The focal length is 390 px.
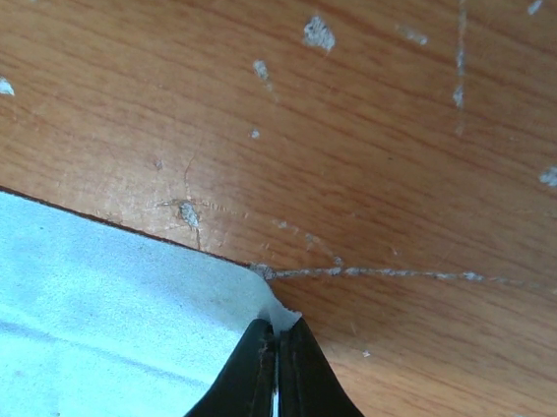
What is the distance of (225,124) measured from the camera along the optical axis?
0.255 feet

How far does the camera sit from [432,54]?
0.224 feet

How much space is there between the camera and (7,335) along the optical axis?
10.8 centimetres

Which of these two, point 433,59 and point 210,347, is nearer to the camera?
point 433,59

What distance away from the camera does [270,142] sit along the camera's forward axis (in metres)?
0.078

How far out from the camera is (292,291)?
9.1cm

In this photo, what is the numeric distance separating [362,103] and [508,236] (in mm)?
41

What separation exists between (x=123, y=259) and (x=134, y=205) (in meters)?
0.015

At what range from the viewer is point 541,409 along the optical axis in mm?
96

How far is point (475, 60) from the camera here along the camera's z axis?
0.068 m

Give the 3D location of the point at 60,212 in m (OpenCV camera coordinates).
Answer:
(-0.052, 0.001, 0.090)

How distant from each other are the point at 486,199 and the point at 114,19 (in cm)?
8.1

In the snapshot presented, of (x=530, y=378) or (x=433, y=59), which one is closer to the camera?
(x=433, y=59)

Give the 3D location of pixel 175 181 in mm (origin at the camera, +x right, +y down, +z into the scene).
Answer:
(-23, -6, 84)

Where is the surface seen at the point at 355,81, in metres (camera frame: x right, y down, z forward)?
(0.014, -0.024, 0.072)

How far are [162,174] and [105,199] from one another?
16mm

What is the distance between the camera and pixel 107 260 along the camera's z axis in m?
0.094

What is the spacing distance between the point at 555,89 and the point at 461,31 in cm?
2.0

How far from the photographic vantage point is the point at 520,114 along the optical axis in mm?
71

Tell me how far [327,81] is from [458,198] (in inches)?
1.39
